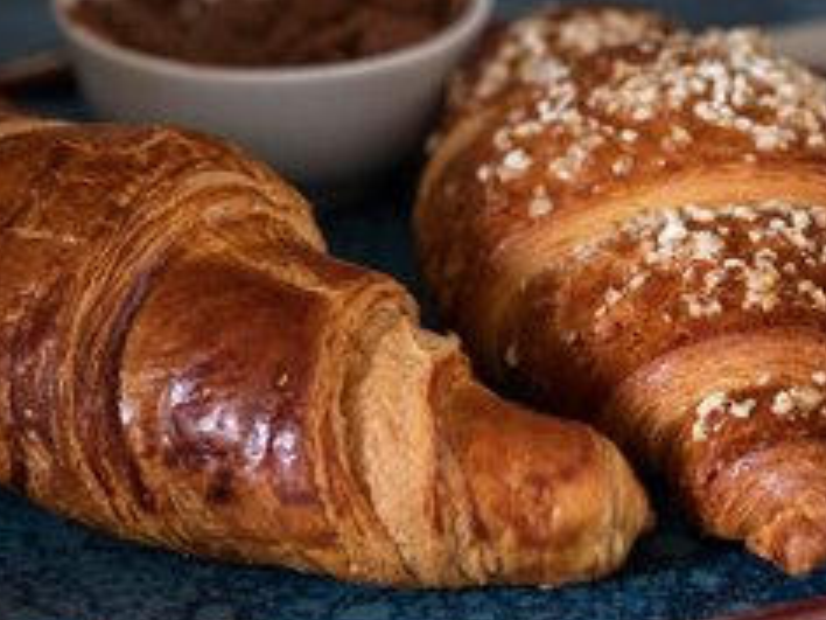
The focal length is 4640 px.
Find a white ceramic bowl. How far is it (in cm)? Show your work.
Position in the image: (274, 99)
Edge pixels: (54, 19), (442, 85)
Apparent size = √((442 − 54)² + (85 − 19)²) = 394 px
Real size ≈ 6.7 cm
Depth = focal length × real size / apparent size = 4640 × 6.7 / 394 = 78.9 cm
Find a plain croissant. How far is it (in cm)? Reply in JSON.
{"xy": [190, 359], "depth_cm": 67.4}
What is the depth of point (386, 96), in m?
0.789
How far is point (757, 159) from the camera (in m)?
0.727
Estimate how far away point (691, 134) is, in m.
0.731
